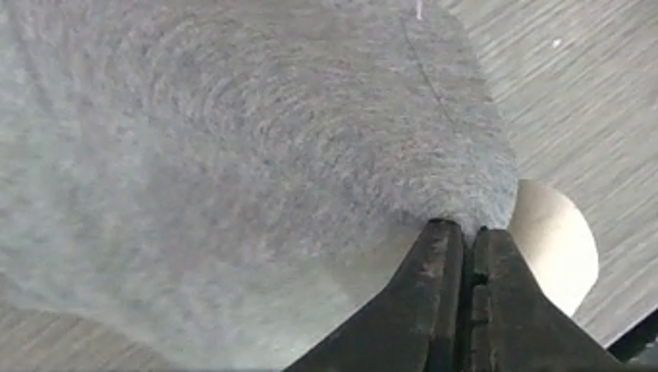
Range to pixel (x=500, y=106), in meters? 0.278 m.
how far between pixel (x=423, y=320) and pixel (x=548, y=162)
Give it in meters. 0.202 m.
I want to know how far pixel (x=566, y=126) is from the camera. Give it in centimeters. 28.2 cm.
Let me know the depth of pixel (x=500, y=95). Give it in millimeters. 277 mm.
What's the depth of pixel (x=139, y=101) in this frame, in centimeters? 24.3 cm.
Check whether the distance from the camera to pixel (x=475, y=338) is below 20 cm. Yes.
